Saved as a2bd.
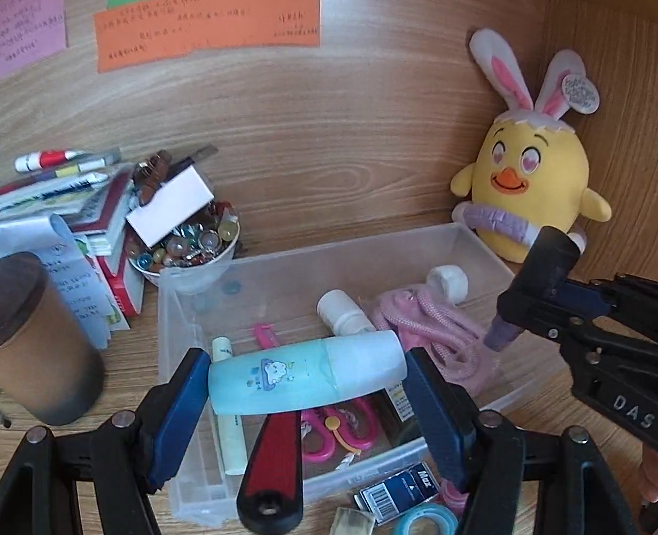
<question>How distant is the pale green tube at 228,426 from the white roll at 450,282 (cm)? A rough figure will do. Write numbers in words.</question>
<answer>Twenty-one centimetres</answer>
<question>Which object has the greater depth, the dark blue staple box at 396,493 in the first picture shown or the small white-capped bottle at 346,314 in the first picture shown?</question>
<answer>The small white-capped bottle</answer>
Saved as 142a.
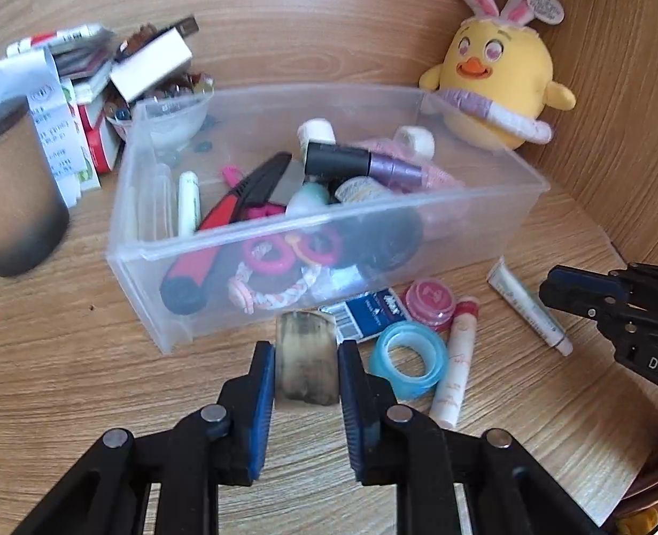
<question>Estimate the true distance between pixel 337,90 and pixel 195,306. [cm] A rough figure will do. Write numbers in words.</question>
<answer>Twenty-one centimetres</answer>
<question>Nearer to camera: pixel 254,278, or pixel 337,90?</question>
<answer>Pixel 254,278</answer>
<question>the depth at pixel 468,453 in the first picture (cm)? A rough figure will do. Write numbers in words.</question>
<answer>Six centimetres</answer>
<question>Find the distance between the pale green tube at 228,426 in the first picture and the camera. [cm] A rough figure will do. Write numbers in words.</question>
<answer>Nineteen centimetres</answer>
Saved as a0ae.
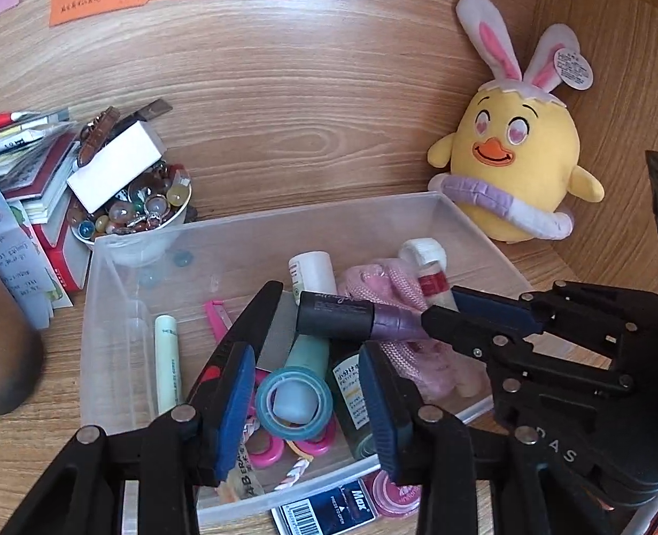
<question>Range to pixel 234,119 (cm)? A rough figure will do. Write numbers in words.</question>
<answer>Twenty-seven centimetres</answer>
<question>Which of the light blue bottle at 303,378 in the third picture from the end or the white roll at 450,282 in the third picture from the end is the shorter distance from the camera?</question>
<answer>The light blue bottle</answer>
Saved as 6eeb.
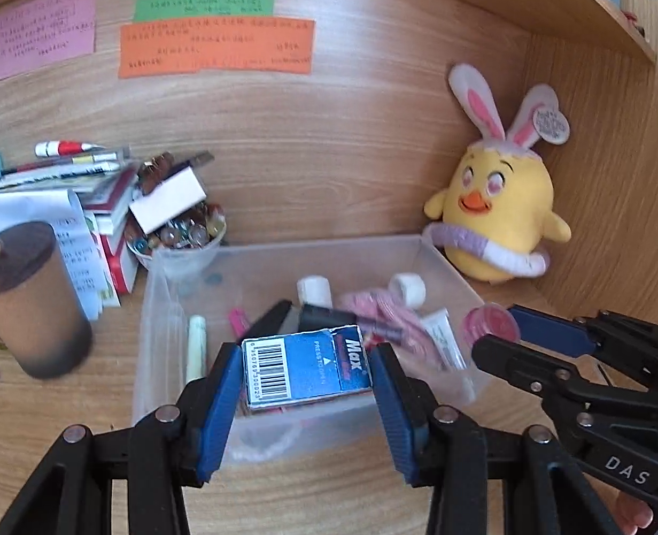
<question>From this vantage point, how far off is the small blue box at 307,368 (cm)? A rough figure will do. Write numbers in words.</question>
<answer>Twelve centimetres</answer>
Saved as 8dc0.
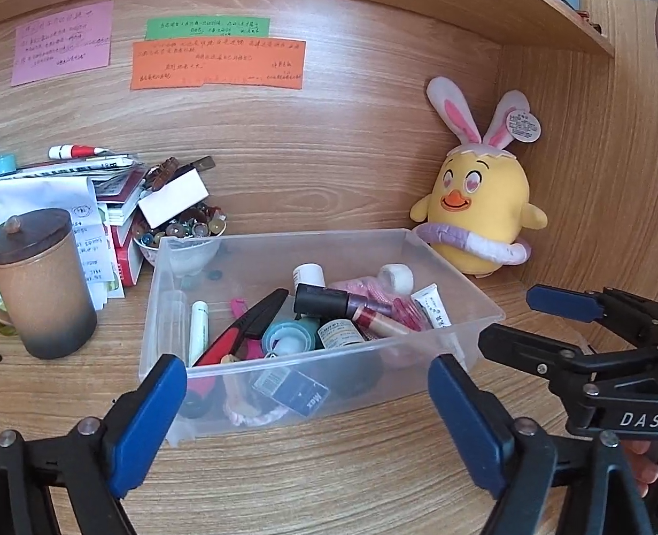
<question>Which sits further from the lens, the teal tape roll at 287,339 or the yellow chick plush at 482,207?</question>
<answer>The yellow chick plush</answer>
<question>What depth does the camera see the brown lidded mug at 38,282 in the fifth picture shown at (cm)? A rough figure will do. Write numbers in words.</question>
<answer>Eighteen centimetres</answer>
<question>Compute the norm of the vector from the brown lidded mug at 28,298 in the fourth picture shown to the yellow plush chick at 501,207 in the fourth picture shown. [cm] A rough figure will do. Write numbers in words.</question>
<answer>Forty-five centimetres</answer>
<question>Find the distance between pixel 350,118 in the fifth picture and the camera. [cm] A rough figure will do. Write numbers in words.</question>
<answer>Forty centimetres</answer>
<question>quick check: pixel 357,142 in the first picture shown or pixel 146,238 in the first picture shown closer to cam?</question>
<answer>Pixel 146,238 in the first picture shown</answer>
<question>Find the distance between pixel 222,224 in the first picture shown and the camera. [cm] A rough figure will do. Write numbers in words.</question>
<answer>Twenty-eight centimetres</answer>
